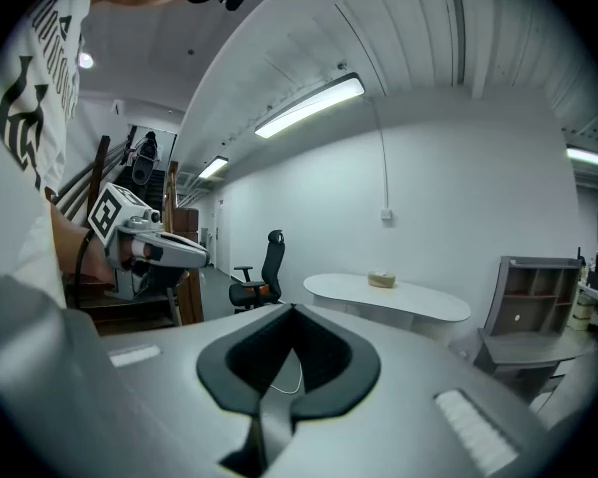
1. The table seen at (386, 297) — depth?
0.90 m
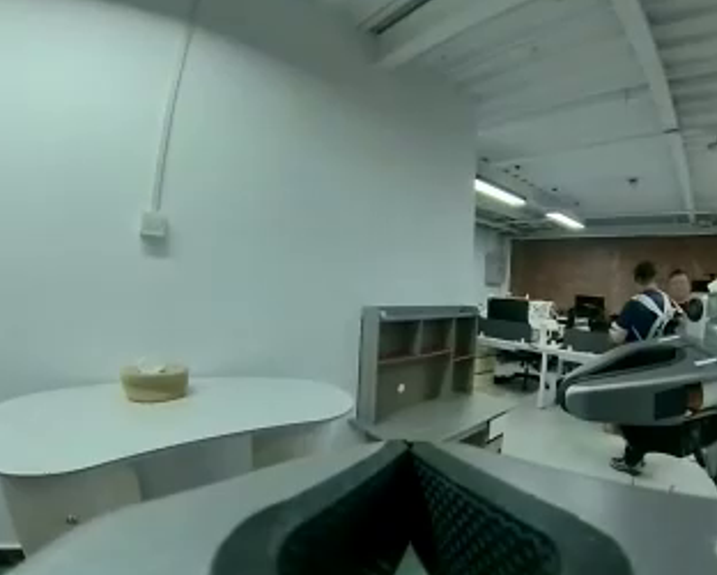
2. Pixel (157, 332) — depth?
1.15 m
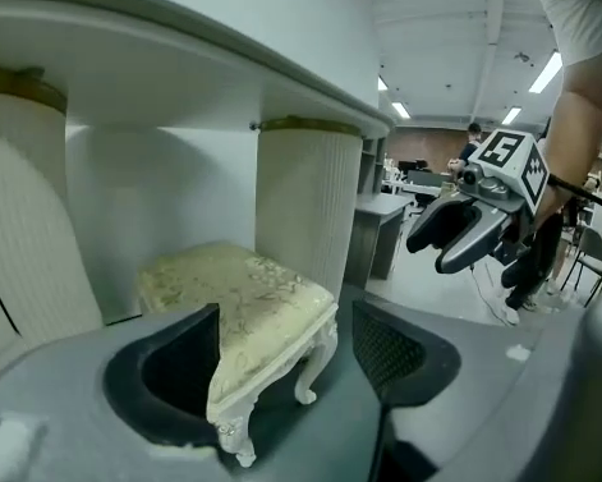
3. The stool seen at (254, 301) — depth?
0.32 m
